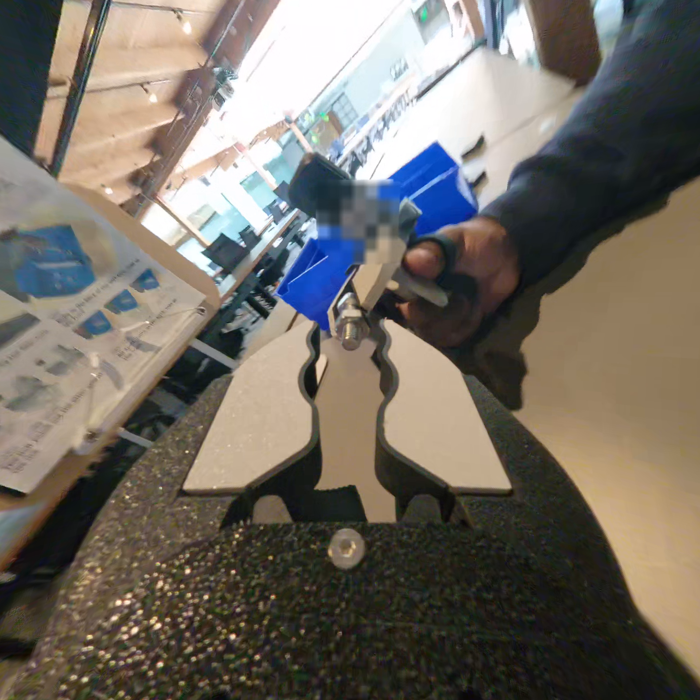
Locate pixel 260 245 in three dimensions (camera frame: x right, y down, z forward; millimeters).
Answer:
(-857, -1005, 2825)

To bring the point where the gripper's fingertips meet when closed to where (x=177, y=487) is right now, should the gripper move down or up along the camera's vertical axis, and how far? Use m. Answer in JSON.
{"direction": "down", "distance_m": 0.040}

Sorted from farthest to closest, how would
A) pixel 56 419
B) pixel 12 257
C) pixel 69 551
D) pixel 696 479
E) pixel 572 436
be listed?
pixel 69 551
pixel 12 257
pixel 56 419
pixel 572 436
pixel 696 479

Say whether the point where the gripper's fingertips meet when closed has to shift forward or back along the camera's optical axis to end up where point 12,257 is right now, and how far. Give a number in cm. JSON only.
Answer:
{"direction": "forward", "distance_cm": 16.2}

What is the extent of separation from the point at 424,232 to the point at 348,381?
20.2 centimetres

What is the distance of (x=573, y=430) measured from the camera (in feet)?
0.558

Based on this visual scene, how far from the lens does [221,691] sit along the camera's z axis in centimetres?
3.6

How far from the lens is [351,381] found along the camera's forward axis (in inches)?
13.71

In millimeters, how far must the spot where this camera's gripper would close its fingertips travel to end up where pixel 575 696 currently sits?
123

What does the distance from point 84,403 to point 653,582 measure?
1.434 ft

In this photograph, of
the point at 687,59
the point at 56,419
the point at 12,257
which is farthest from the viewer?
the point at 12,257

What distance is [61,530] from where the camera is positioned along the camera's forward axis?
1.349 metres

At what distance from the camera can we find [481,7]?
3.826m

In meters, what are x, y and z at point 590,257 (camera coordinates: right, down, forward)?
(0.200, -0.077, 0.245)

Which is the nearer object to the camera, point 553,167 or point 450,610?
point 450,610

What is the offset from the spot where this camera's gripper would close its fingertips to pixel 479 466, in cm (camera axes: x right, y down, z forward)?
(3.0, 3.8, -7.7)

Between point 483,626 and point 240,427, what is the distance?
6.1 centimetres

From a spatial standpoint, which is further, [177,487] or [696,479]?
[696,479]

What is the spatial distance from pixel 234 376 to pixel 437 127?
1.355 m

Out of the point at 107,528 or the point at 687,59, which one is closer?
the point at 107,528

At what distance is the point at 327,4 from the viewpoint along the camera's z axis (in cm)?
434.5

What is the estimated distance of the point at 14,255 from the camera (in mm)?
306

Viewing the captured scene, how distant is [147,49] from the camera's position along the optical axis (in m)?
4.006

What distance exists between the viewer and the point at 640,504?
13.4 centimetres

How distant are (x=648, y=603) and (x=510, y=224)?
24.0 cm

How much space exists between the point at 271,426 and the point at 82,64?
16.213 ft

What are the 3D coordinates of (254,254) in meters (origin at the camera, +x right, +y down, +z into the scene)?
(-0.850, -0.850, 2.608)
